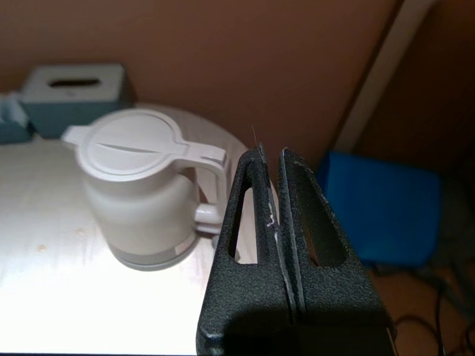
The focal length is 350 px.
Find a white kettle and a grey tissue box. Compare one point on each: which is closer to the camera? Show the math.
White kettle: at (135, 153), depth ≈ 38.5 cm
Grey tissue box: at (73, 93), depth ≈ 61.7 cm
Depths: 38.5 < 61.7
Closer to the camera: white kettle
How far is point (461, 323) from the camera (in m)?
0.750
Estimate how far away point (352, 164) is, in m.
0.839
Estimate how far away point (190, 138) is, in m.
0.678
